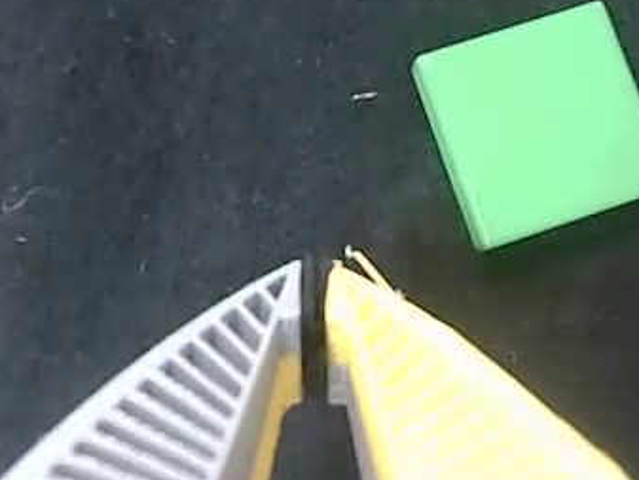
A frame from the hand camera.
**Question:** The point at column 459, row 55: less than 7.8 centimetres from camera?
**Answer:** Nope

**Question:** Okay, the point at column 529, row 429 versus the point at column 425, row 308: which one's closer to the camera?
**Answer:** The point at column 529, row 429

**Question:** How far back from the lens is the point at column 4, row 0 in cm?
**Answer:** 15.2 centimetres

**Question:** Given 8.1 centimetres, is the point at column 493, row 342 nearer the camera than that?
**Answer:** Nope

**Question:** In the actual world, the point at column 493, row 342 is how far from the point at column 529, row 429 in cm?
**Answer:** 5.7 centimetres

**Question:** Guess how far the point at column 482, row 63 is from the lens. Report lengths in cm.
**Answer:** 14.4 centimetres

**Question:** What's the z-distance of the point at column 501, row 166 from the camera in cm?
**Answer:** 14.3 centimetres

